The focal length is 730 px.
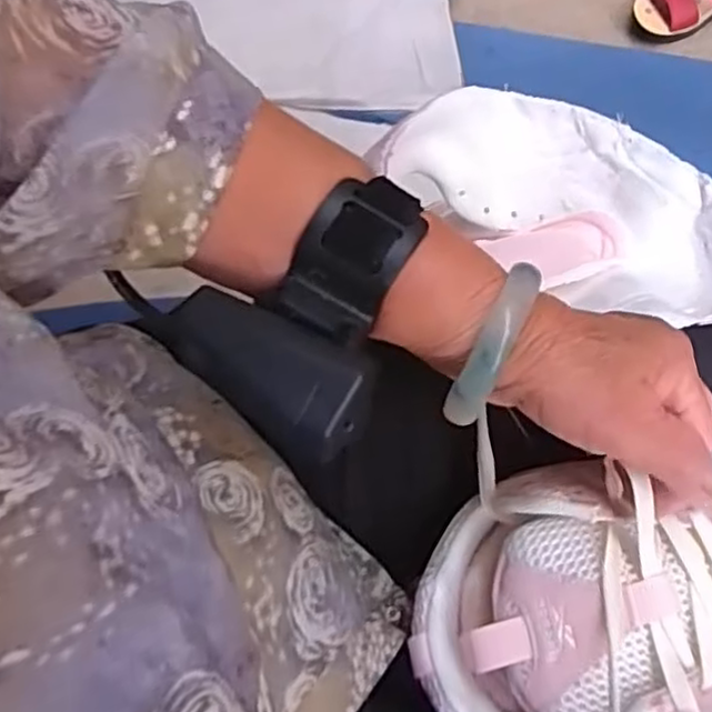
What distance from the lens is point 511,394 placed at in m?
0.266

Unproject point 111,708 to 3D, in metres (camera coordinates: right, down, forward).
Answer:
(-0.056, 0.085, 0.225)

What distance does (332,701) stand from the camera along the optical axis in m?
0.322

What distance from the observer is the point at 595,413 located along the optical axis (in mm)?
250

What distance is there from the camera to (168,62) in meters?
0.252

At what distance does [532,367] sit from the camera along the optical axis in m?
0.257

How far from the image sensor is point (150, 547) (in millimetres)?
247

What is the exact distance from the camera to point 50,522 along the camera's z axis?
21.9cm

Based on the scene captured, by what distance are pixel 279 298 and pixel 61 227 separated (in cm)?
6.9

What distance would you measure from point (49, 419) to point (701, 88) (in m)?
0.805

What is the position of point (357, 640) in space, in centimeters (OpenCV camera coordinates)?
(0.7, 11.5, 34.4)

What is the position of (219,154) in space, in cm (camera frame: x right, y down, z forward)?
(-4.3, -7.0, 25.7)

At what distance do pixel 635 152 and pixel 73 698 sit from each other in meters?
0.335

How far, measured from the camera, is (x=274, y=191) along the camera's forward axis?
26.3 centimetres

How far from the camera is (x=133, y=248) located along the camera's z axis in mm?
280

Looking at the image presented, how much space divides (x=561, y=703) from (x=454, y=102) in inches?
11.08
